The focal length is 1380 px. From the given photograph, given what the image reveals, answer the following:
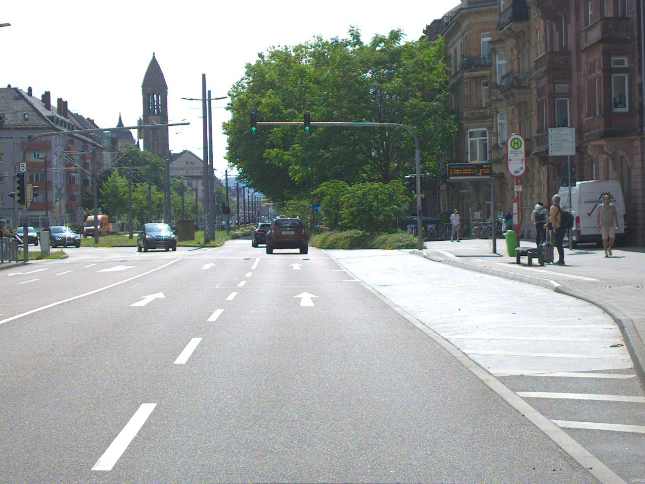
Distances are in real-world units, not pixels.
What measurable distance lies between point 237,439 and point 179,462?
90 centimetres

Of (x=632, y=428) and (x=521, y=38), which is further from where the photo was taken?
(x=521, y=38)

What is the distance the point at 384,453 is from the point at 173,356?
6418 mm

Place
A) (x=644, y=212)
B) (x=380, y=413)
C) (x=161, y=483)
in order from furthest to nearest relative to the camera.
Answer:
(x=644, y=212) → (x=380, y=413) → (x=161, y=483)

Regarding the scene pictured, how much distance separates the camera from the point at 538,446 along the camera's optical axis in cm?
930

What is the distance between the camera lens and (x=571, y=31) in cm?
6601

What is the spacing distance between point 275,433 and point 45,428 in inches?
65.5

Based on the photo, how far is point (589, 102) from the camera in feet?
205

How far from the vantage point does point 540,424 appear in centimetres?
1023

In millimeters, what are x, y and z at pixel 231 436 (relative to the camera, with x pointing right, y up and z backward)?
(-629, -1337, -9593)

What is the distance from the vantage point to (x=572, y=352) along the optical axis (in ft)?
48.2

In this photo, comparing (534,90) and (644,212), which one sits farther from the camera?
(534,90)

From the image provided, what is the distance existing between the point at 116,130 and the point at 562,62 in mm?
20605

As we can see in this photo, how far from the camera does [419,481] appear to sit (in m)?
7.98

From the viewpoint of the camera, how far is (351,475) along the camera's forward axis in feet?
26.8

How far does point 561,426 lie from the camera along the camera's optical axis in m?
10.1

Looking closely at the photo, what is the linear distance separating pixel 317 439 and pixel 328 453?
0.57 meters

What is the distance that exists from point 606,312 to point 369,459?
11.8 m

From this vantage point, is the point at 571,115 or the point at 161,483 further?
the point at 571,115

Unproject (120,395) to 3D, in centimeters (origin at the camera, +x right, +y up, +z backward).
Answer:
(-171, -129, -1170)

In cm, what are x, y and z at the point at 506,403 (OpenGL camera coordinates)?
(149, -130, -1118)

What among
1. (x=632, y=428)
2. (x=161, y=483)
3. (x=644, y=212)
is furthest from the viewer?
(x=644, y=212)

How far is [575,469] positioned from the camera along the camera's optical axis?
27.9 ft
